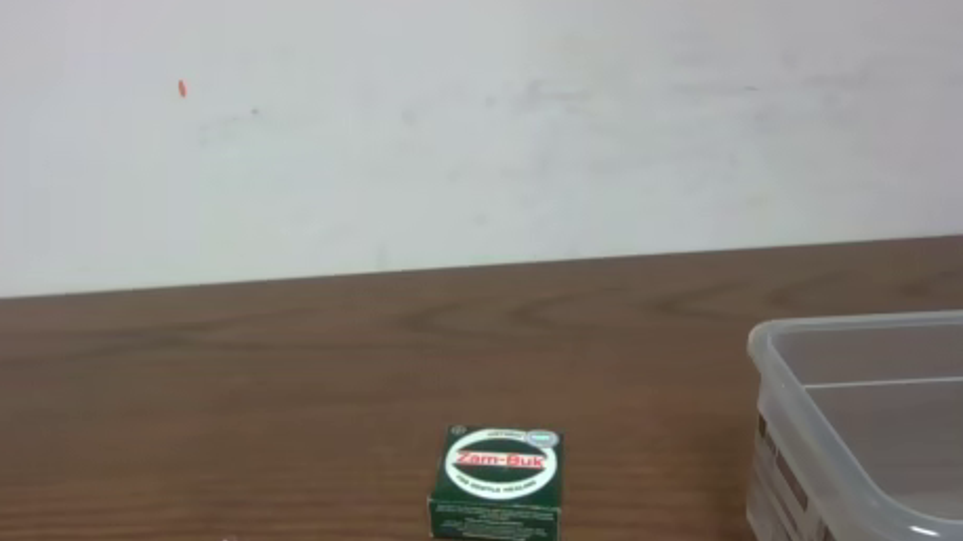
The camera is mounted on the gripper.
Question: Estimate how far from the lens the container is.
Answer: About 34 cm

Question: The small green Zam-Buk box width?
Answer: About 6 cm

